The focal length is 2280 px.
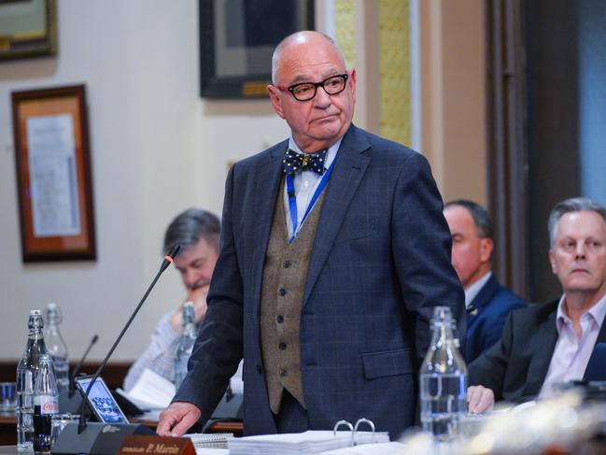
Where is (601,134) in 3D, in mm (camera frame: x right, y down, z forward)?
(1323, -413, 10077)

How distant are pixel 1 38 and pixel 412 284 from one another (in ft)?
25.2

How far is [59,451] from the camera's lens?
4.88 m

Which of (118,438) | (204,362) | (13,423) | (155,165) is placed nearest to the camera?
(118,438)

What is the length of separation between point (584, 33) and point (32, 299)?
12.5 ft

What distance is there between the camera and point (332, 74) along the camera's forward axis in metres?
5.43

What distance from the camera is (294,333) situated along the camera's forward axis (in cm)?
536

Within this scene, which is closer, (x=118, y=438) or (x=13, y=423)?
(x=118, y=438)

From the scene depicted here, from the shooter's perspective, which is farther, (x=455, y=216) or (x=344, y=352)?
(x=455, y=216)

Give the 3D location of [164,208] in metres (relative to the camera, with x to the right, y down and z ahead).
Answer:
(-0.73, -0.10, 12.02)

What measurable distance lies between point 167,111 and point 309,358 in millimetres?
6850

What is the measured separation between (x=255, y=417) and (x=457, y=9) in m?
5.43

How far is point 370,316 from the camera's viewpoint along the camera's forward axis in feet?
17.2

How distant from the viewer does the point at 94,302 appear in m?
12.2

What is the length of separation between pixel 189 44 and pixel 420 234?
7.10 m

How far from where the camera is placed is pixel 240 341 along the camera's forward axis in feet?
19.0

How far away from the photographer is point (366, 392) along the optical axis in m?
5.25

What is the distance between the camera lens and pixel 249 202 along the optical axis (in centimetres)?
574

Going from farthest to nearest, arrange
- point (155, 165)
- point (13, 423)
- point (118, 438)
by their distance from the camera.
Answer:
1. point (155, 165)
2. point (13, 423)
3. point (118, 438)

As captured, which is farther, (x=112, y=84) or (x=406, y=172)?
(x=112, y=84)

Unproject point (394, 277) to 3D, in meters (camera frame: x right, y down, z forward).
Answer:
(0.21, 0.12, 5.35)

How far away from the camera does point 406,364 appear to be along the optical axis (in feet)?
17.2

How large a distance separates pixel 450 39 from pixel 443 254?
5.35m
